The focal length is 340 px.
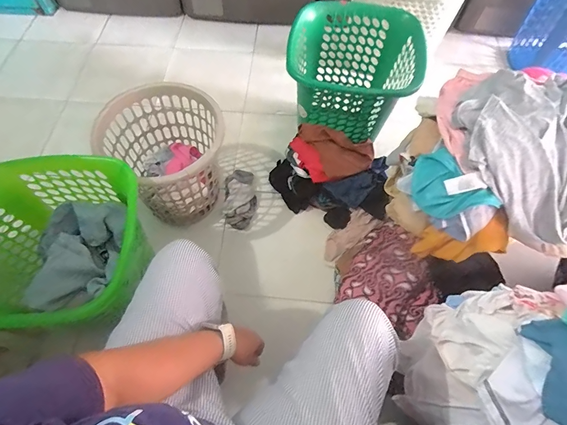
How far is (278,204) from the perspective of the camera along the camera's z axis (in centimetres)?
125.2

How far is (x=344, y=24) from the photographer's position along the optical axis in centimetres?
117.4

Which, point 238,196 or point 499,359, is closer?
point 499,359

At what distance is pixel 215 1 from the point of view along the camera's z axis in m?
1.67

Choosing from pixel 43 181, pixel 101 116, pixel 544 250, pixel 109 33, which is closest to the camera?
pixel 544 250

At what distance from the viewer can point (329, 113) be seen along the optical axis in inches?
43.53

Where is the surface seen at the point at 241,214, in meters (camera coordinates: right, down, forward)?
(-0.150, 0.008, 1.194)

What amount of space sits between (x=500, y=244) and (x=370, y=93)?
56.2cm

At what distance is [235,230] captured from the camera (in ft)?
3.94

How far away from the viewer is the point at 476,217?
714 mm

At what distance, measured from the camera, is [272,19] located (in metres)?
1.73

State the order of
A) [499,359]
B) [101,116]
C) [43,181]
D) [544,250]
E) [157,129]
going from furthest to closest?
1. [157,129]
2. [101,116]
3. [43,181]
4. [544,250]
5. [499,359]

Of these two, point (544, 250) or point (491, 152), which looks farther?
point (544, 250)

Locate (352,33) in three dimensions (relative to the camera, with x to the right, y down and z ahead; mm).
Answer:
(232, -614, 1193)

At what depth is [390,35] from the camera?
1.18 meters

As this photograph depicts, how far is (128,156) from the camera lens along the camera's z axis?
43.24 inches

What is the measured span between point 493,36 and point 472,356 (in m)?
1.69

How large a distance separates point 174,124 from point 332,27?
63.8cm

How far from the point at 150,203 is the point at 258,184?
39.6 centimetres

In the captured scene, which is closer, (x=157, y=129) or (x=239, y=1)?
(x=157, y=129)

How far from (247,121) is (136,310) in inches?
40.70

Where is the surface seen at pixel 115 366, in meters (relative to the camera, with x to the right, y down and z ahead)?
(-0.212, 0.193, 0.409)

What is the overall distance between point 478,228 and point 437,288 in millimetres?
285
